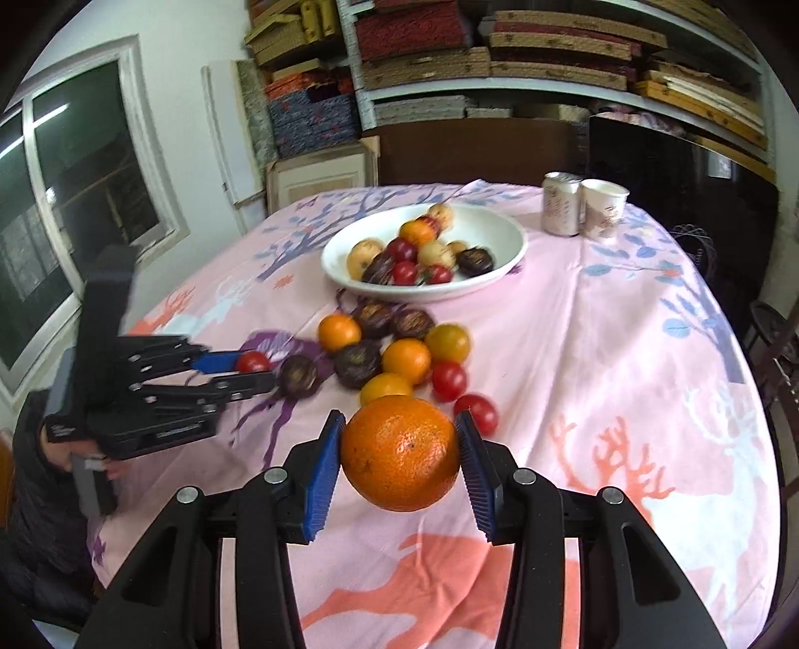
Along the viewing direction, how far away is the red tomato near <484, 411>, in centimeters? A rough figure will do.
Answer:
Looks like 19 centimeters.
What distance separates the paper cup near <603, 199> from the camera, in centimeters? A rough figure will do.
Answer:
Looks like 32 centimeters.
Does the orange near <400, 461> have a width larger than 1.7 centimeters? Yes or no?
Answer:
yes
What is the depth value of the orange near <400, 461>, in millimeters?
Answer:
92 millimeters or so.
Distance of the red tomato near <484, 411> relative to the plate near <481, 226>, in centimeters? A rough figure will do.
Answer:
About 31 centimeters.
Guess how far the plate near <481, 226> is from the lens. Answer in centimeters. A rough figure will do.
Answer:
41 centimeters or so.
